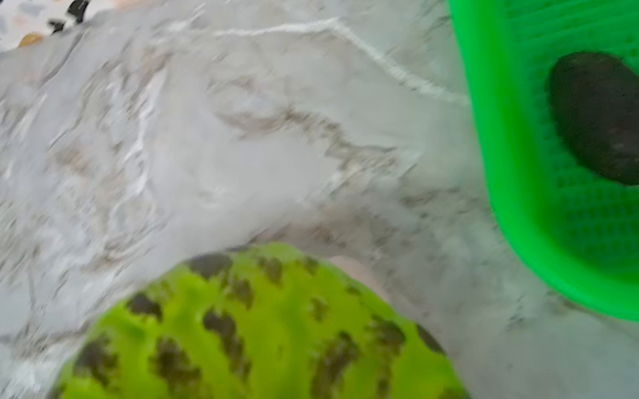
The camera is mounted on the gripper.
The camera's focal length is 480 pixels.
1. What's the camera's distance to the spot at pixel (349, 80)? Tell me briefly.
The spot at pixel (349, 80) sits about 17.3in away.
2. What depth does the camera see the spot at pixel (124, 159) at? Tell me briefly.
It's 19.6in away.
3. What's nearer the camera in this picture, the spot at pixel (309, 54) or the spot at pixel (2, 15)? Tell me briefly.
That would be the spot at pixel (309, 54).
4. Is the spot at pixel (255, 270) at a shallower depth than the spot at pixel (138, 76)? (yes/no)
Yes.
5. The spot at pixel (191, 247): less than 10in from camera? (yes/no)
No.
6. In the actual world, the spot at pixel (124, 159) is how far from the spot at pixel (2, 15)? Tell me briefly.
Approximately 12.8in.
